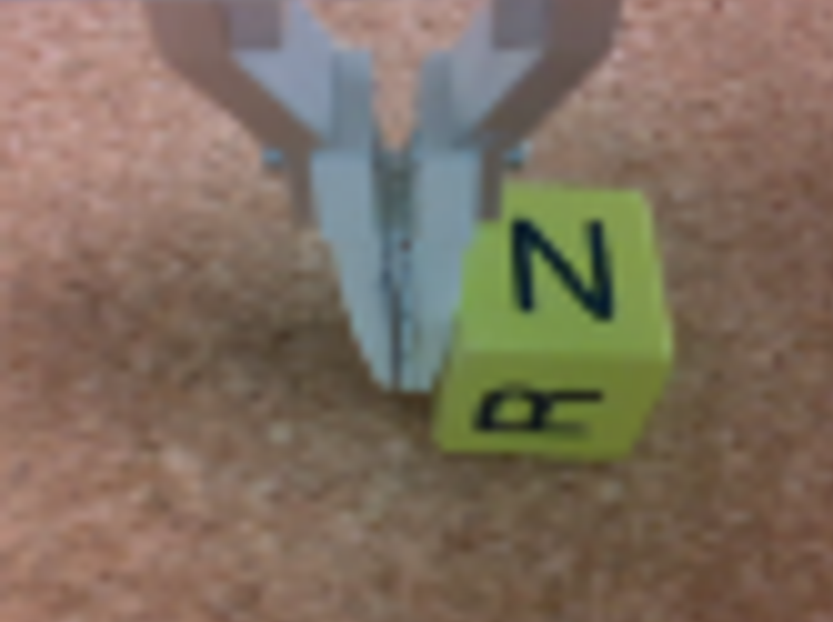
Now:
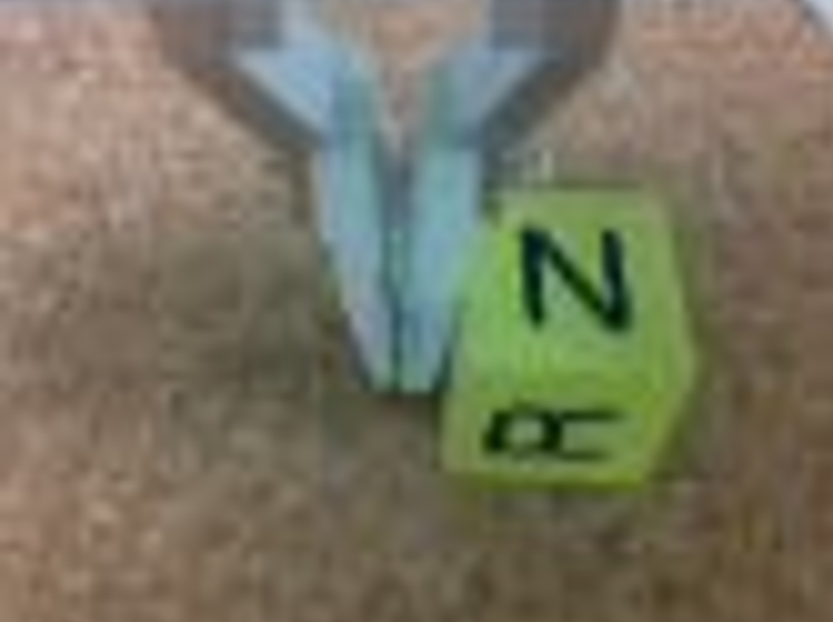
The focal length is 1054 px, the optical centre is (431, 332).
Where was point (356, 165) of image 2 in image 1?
moved
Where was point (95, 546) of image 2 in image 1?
[744, 490]
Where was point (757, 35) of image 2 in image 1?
out of view
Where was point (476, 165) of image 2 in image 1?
moved
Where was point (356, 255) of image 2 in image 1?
moved
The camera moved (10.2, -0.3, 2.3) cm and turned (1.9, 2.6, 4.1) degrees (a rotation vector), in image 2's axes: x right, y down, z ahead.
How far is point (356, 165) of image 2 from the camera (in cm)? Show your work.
In image 1: it moved, so can't triangulate
Depth: about 14.9 cm
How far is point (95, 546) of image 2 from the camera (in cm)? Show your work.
In image 1: (744, 490)
Lens distortion: small
Corrected for the turn = (744, 490) rotated by (-1.9, -2.6, -4.1) degrees = (706, 503)
Parallax in x = 706 - 95 = 611 px
Pixels from centre = 706 - 431 = 275 px
Depth = (focal length * move right - pixels from centre * move ahead) / parallax = (1054 * 10.2 - 275 * 2.3) / 611 = (10750.8 - 632.5) / 611 = 10118.3 / 611 = 16.6 cm
